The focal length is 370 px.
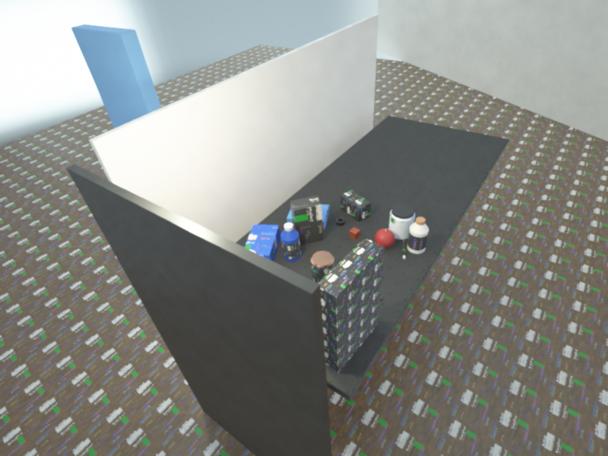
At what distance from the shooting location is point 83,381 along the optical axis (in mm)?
1792

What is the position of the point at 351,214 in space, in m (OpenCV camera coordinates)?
(0.190, -0.053, 1.460)

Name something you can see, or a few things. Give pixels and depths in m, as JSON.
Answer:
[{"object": "can", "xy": [321, 264], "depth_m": 1.126}, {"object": "box", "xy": [264, 240], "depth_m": 1.305}, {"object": "bottle", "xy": [290, 243], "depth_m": 1.245}]

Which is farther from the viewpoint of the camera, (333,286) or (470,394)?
(470,394)

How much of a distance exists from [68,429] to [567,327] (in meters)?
2.40

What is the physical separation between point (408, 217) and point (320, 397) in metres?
0.76

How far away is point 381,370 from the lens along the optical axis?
1723 millimetres

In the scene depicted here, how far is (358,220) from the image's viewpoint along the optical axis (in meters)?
1.43

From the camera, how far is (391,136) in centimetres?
197.6

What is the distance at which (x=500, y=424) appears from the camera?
4.942 feet

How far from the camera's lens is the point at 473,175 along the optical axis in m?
1.63

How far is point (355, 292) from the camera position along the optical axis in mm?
844

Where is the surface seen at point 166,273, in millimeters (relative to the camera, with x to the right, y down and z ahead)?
(-315, 105, 835)

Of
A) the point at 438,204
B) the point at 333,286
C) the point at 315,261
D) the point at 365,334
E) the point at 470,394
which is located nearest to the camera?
the point at 333,286

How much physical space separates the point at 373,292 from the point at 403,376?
96.0 cm

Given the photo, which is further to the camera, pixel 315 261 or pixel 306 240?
pixel 306 240

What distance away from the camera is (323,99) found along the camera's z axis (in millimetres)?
1756

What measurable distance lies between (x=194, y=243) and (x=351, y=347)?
21.45 inches
